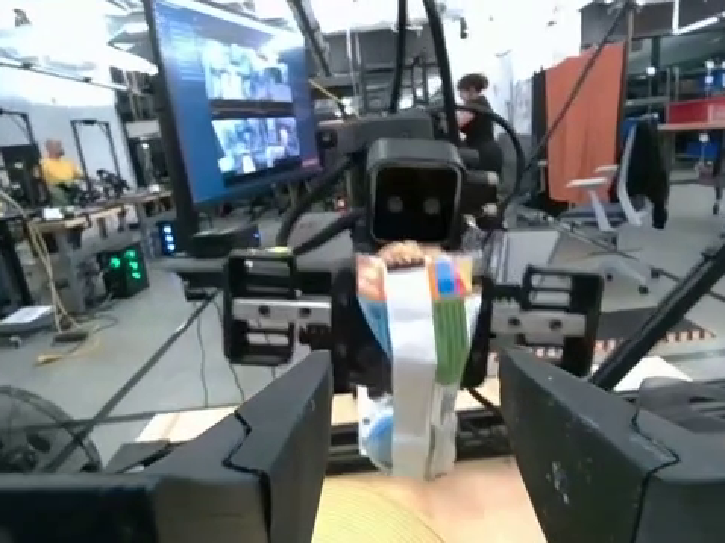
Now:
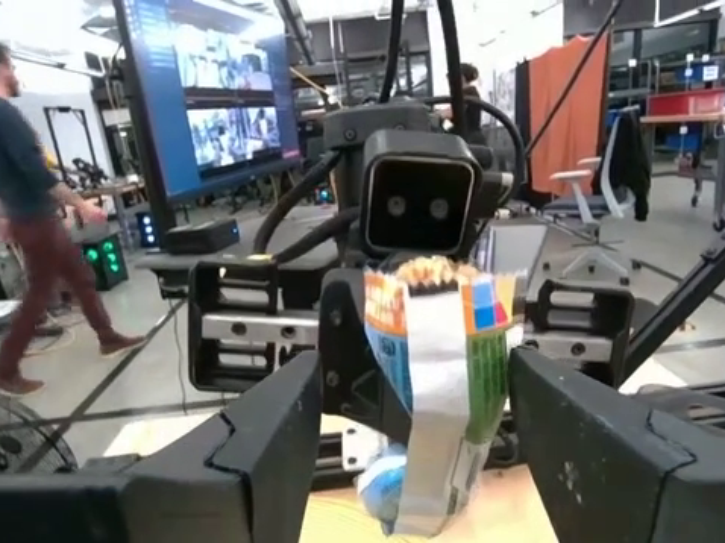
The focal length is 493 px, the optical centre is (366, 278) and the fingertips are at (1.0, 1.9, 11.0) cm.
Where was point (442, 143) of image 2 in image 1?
[434, 148]
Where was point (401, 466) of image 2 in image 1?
[391, 414]
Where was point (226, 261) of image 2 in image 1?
[252, 254]
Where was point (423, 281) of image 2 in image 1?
[397, 258]
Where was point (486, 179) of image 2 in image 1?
[471, 180]
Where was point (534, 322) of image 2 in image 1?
[519, 302]
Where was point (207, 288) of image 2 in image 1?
[237, 277]
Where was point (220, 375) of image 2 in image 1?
[249, 352]
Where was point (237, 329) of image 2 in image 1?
[263, 312]
